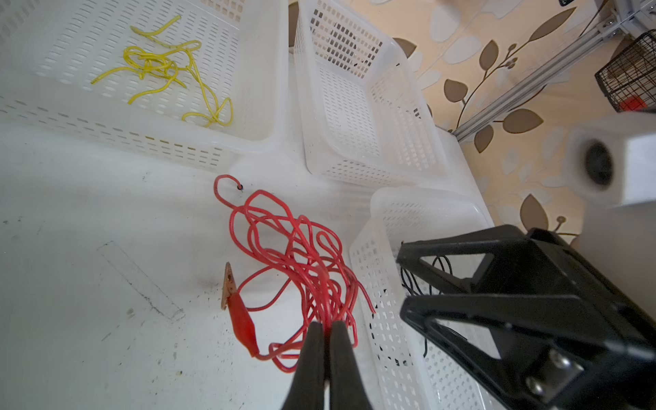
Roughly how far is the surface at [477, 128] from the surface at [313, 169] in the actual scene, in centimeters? Approximately 71.0 centimeters.
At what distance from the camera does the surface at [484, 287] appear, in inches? Approximately 6.2 inches.
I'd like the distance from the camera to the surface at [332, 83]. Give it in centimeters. Approximately 48.9 centimeters.
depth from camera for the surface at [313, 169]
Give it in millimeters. Approximately 341 millimeters.
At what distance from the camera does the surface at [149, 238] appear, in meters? Approximately 0.218 meters.
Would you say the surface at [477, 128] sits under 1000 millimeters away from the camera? Yep.
